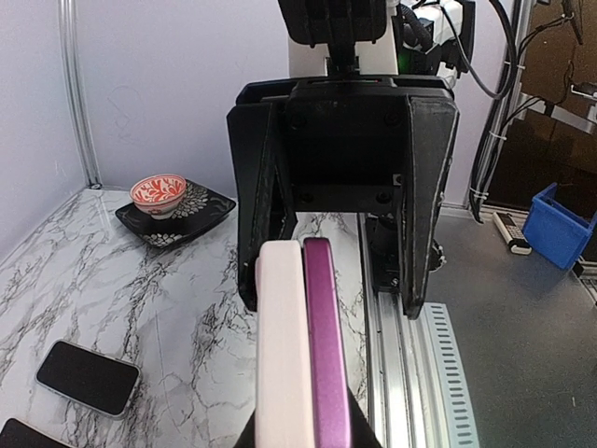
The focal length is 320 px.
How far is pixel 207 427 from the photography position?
0.265ft

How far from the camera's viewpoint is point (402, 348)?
1.254 ft

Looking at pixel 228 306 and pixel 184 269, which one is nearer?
pixel 228 306

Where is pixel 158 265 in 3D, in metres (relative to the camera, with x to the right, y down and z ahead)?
(-0.242, 0.058, 0.482)

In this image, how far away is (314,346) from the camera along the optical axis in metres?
0.064

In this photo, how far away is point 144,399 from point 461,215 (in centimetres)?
70.9

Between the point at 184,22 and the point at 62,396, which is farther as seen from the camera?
the point at 184,22

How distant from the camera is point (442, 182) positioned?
3.97 inches

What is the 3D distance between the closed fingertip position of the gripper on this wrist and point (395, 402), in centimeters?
28.6

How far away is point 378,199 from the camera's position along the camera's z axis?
16.0 cm

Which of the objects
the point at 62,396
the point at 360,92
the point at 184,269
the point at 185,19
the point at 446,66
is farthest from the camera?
the point at 185,19

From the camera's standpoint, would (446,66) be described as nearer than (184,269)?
Yes

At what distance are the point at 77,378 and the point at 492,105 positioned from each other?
0.874 meters

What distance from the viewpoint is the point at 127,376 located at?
306 mm

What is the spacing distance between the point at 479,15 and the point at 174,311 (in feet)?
2.506

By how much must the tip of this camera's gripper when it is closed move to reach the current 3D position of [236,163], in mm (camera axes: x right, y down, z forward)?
(-27, -78, 23)

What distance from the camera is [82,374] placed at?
0.294 metres

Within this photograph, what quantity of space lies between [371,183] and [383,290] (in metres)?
0.347

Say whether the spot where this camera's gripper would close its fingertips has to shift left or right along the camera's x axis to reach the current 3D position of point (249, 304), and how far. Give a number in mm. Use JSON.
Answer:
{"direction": "left", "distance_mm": 19}

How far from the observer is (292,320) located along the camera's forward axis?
67 millimetres

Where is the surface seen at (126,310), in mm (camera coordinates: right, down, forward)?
(-259, 116, 399)

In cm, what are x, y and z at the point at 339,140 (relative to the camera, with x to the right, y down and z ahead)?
(1.6, -4.1, 14.0)

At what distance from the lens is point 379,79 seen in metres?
0.139

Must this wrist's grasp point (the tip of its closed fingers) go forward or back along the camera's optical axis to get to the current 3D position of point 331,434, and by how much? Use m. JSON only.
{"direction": "back", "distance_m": 0.042}

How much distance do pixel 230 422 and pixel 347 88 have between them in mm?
328

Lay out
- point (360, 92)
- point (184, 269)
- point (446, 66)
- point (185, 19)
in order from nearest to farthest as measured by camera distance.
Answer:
point (360, 92) < point (446, 66) < point (184, 269) < point (185, 19)

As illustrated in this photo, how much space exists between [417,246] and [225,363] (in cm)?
32.9
